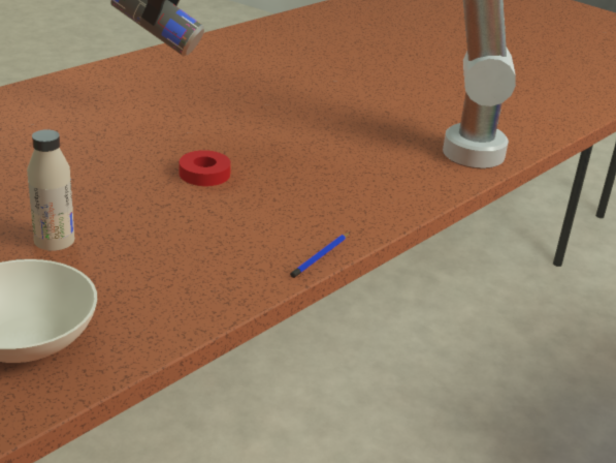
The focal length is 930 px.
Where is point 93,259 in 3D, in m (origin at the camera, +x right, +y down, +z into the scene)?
(-0.252, 0.033, 1.085)

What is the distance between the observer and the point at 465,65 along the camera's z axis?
4.348 feet

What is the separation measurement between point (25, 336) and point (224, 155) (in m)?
0.442

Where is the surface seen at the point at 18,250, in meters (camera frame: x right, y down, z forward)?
(-0.342, 0.022, 1.090)

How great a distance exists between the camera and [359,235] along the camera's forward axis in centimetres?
117.7

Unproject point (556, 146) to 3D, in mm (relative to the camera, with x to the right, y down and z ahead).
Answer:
(387, -132, 1448)

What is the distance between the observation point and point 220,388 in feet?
7.319

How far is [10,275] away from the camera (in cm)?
99.0

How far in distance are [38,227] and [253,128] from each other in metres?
0.438

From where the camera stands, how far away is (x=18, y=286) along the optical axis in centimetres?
99.2

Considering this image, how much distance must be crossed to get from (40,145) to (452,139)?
0.608m

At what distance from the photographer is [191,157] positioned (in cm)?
128.4

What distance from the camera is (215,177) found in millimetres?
1253

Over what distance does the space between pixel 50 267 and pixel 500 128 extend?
0.793 metres

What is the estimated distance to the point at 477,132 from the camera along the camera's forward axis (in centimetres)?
134.9

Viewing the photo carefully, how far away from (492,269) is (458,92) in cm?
125.3

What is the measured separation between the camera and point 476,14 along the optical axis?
1.264 m
